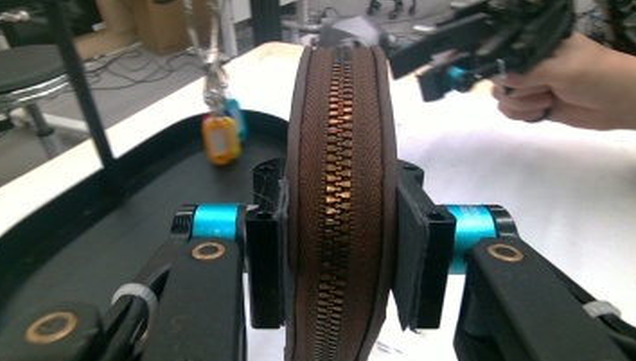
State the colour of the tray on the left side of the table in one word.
Black

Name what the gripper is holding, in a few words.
A brown zippered item

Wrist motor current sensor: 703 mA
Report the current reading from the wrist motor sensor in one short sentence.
The wrist motor current is 703 mA.

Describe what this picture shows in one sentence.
A black robotic gripper with blue parts holds a brown item with a metal zipper above a white table, with a black tray on the left and a person's hand holding a black device on the right.

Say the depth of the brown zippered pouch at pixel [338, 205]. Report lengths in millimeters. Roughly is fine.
86 millimeters

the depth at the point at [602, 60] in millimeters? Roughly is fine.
305 millimeters

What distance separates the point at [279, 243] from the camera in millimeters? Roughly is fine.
81 millimeters

